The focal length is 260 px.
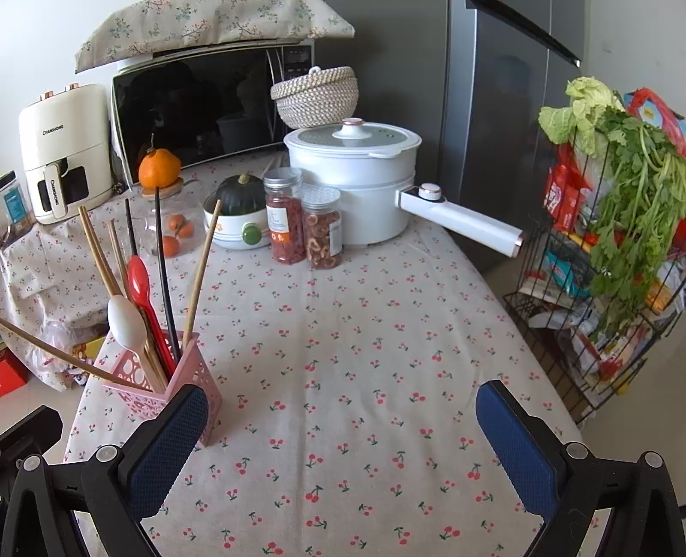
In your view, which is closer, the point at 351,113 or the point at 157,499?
the point at 157,499

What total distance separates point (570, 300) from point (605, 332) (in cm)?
12.7

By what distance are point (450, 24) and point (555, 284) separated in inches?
22.32

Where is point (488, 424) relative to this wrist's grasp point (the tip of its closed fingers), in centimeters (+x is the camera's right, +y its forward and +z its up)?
(4.8, -3.5, -1.0)

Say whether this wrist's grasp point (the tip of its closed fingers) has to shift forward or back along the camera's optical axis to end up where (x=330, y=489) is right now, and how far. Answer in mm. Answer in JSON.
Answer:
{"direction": "forward", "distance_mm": 118}

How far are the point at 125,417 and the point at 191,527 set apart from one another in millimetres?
160

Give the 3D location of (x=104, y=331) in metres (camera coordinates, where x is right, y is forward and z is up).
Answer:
(-0.605, 0.629, -0.109)

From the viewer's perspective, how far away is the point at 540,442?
0.067m

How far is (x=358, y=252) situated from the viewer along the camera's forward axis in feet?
1.790

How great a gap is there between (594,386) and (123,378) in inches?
25.78

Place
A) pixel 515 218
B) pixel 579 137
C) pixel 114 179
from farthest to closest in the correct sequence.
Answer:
pixel 515 218 > pixel 114 179 > pixel 579 137

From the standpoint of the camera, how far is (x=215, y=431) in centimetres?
29.1

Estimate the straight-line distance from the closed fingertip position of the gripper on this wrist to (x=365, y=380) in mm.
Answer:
231

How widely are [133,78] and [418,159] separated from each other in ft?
2.201

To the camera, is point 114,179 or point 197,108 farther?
point 114,179

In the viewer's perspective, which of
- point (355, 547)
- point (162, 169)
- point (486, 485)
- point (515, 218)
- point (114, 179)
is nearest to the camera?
point (355, 547)

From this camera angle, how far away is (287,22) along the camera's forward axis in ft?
1.614

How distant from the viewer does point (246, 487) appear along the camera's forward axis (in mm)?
245

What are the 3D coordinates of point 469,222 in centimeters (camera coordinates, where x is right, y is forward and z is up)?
(18.1, 43.2, 9.6)

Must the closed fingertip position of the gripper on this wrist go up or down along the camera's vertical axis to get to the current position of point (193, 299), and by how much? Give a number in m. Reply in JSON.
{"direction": "up", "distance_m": 0.027}

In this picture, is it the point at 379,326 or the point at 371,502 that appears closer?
the point at 371,502

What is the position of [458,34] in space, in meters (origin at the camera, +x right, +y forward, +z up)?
(0.235, 0.469, 0.526)

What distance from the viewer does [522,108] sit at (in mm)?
664

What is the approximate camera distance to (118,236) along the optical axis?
0.599 m

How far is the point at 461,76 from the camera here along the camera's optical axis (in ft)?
1.705

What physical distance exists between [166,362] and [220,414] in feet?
0.286

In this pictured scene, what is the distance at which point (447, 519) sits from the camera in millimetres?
214
